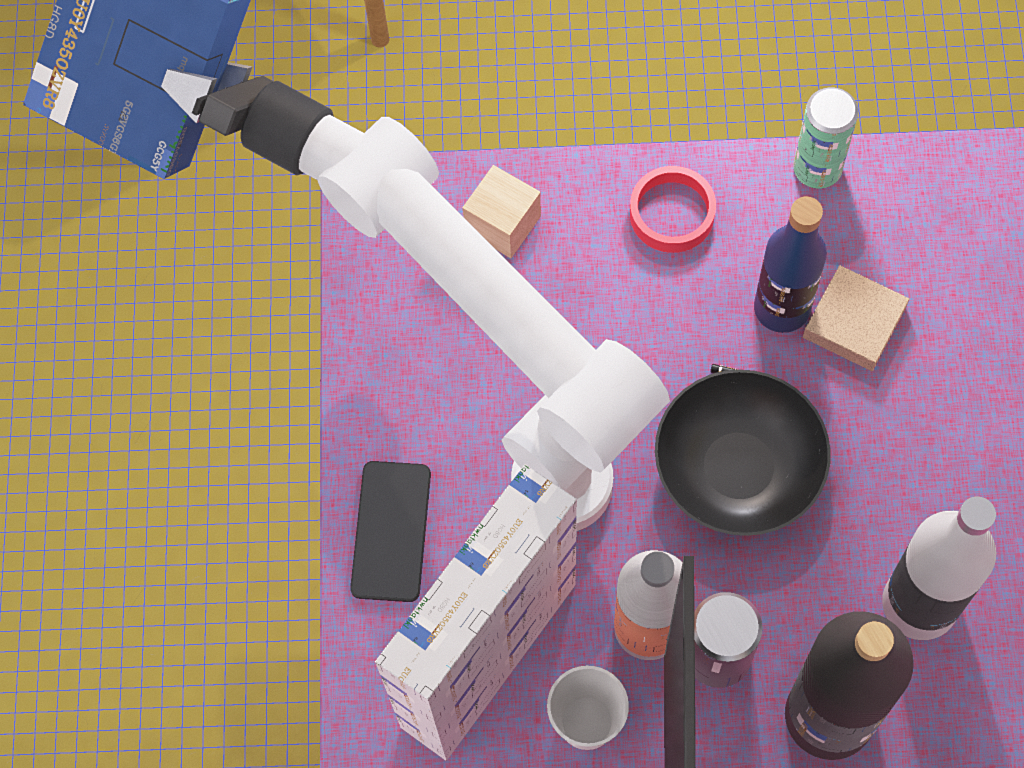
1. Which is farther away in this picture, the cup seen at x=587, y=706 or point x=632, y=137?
Point x=632, y=137
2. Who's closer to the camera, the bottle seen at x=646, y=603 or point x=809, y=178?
The bottle seen at x=646, y=603
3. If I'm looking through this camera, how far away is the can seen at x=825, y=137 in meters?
2.06m
